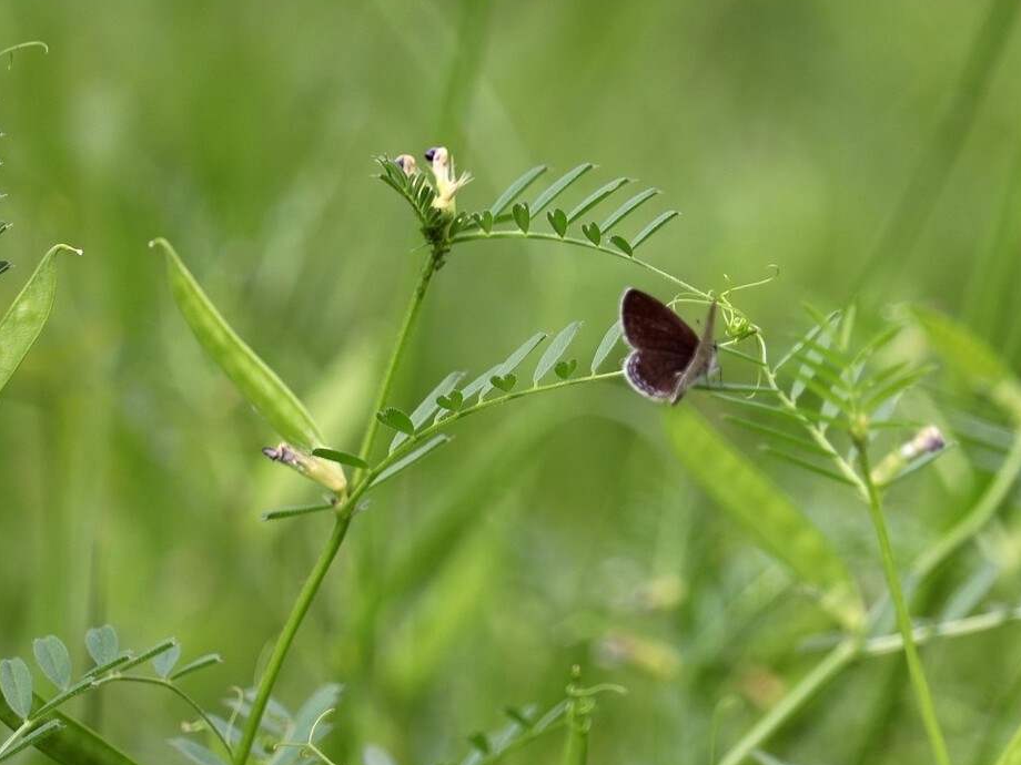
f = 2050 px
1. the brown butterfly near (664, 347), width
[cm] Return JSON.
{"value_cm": 1.5}
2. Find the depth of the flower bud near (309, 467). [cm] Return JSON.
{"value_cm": 28.7}
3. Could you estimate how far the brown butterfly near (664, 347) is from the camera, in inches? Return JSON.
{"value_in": 11.5}
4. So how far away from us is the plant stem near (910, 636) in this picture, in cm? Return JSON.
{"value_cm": 30.3}
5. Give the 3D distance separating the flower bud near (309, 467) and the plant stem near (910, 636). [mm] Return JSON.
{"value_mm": 92}
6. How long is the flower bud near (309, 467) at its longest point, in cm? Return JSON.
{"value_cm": 1.2}
